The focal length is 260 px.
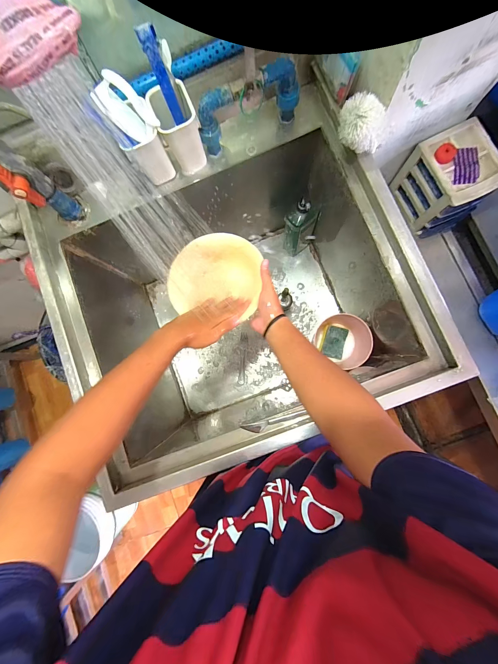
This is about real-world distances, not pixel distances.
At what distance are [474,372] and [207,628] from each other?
0.494 m

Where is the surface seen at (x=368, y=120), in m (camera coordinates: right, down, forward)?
(0.192, -0.341, 0.418)

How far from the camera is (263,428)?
19.22 inches

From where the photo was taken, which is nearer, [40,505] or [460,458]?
[40,505]

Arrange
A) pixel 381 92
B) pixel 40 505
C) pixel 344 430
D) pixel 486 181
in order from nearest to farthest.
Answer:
1. pixel 40 505
2. pixel 344 430
3. pixel 381 92
4. pixel 486 181

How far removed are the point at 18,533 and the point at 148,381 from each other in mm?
186

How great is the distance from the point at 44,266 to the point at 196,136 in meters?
0.401

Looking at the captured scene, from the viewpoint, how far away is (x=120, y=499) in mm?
463

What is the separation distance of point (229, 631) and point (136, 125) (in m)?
0.626

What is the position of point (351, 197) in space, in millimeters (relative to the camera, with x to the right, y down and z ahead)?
(209, -274, 528)

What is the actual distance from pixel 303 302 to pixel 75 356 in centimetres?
65.9

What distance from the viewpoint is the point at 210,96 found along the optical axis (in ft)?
1.436

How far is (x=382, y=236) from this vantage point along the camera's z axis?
1.643 feet

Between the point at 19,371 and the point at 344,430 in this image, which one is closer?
the point at 344,430

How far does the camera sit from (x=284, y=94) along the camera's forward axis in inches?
18.90

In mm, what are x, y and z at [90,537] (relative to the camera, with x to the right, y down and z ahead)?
(-598, 775, 974)

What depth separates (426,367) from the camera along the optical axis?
1.552 ft

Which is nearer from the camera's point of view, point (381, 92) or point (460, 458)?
point (381, 92)

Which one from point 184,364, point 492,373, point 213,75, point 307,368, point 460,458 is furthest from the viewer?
point 460,458

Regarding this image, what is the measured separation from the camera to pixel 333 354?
30.53 inches

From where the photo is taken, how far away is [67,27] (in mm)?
144

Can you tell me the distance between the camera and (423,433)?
1.203 m

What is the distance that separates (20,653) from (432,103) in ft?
2.763
